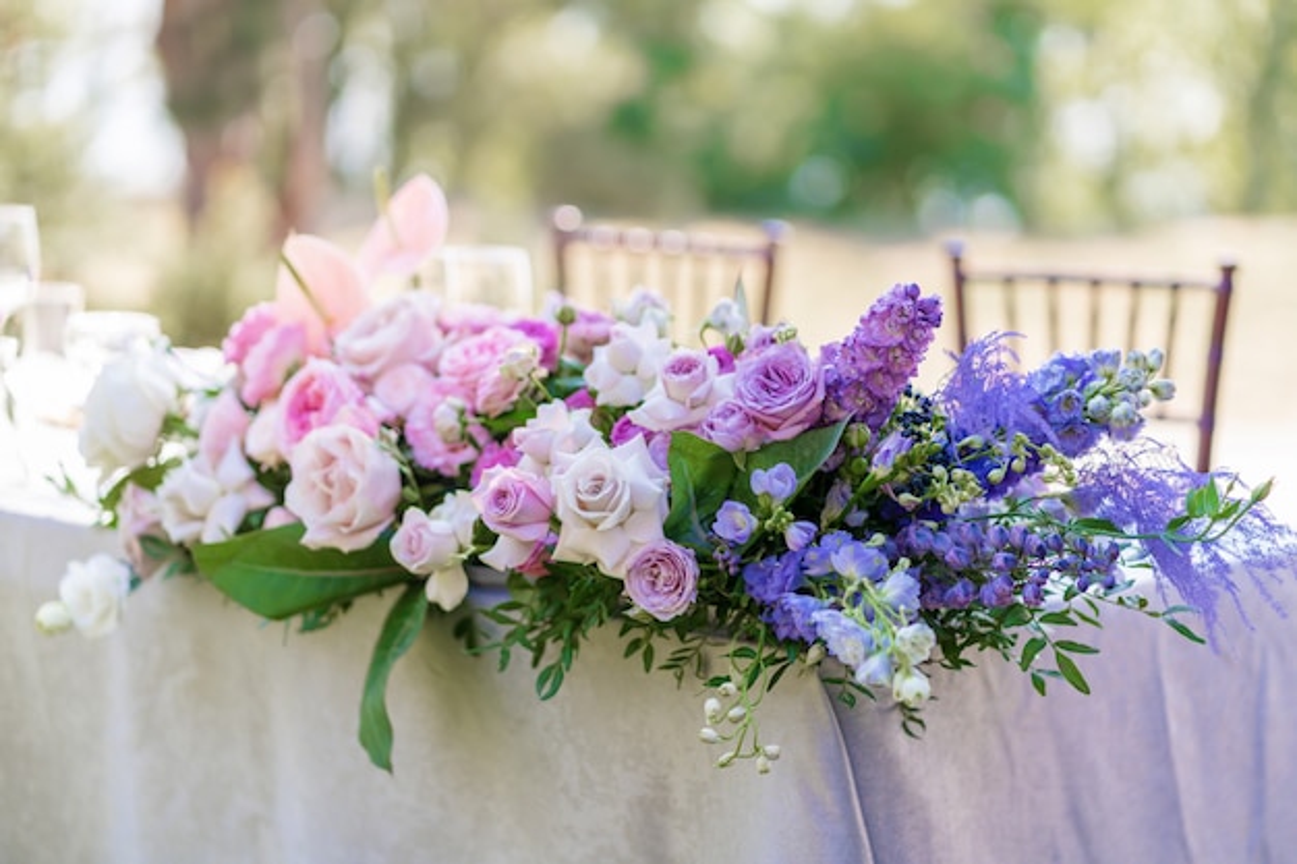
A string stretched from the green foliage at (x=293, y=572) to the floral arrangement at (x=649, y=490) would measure 0.34 m.
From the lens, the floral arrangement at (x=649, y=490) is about 1.54 m away.
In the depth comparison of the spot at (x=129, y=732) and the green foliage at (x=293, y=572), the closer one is the green foliage at (x=293, y=572).
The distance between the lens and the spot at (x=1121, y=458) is 1.55 m.
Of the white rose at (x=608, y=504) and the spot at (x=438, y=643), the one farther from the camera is the spot at (x=438, y=643).
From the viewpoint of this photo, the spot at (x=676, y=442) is 1.56 m away.
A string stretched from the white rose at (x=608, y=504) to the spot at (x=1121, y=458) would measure 0.34 m.
